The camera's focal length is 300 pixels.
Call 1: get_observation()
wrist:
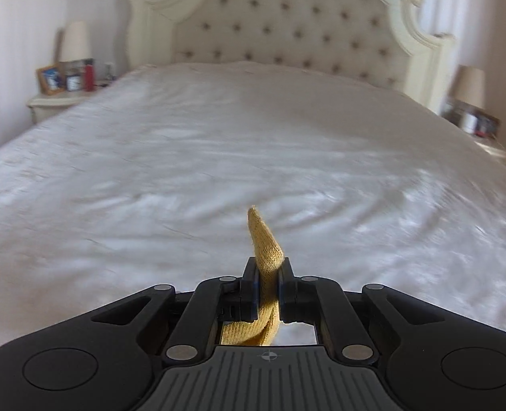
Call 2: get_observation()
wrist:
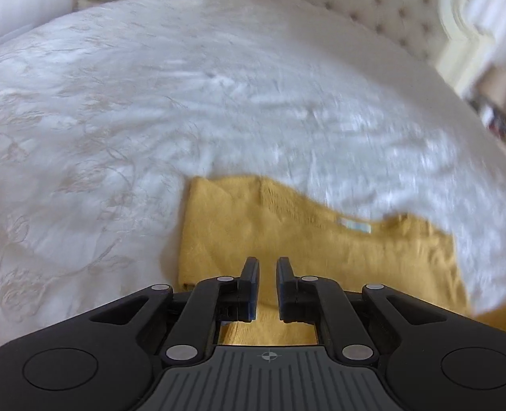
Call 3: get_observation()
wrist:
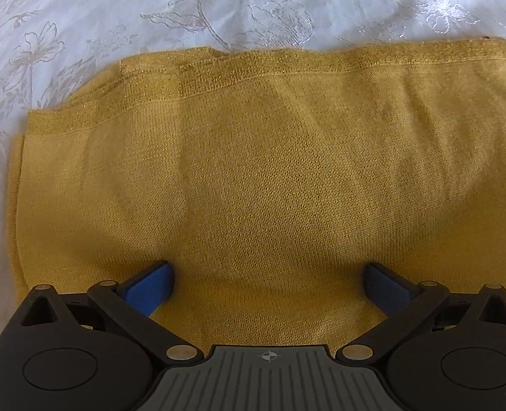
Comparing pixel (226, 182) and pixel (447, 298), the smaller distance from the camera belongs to pixel (447, 298).
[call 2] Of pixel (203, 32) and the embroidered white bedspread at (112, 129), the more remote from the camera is pixel (203, 32).
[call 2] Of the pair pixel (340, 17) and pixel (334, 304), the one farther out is pixel (340, 17).
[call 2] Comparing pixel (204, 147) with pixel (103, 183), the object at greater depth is pixel (204, 147).
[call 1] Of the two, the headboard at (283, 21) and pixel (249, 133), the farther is the headboard at (283, 21).
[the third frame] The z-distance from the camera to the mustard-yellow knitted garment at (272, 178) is 12.7 cm.
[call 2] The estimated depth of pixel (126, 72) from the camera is 48.8 cm.
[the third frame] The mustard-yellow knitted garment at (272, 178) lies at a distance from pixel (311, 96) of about 4.8 cm.
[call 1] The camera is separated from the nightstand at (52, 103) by 123.5 cm.
